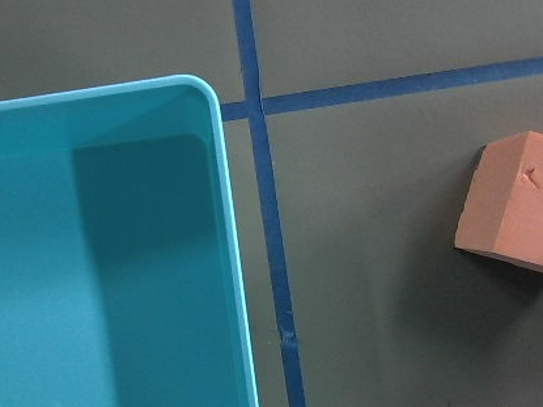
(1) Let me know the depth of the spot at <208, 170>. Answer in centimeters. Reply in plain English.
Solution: Estimated at 35.5 cm.
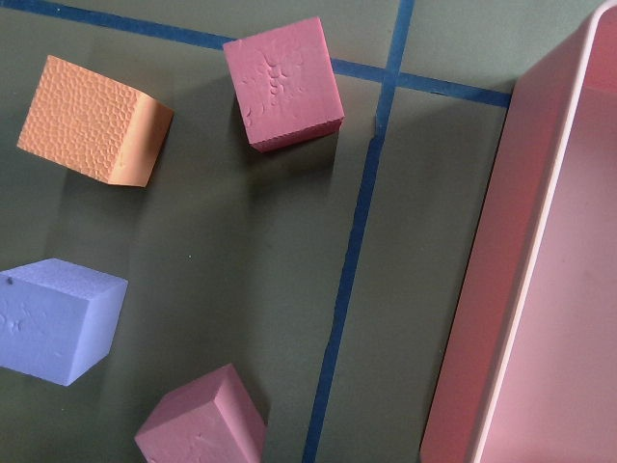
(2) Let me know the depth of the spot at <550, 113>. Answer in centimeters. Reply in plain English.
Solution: Estimated at 24.9 cm.
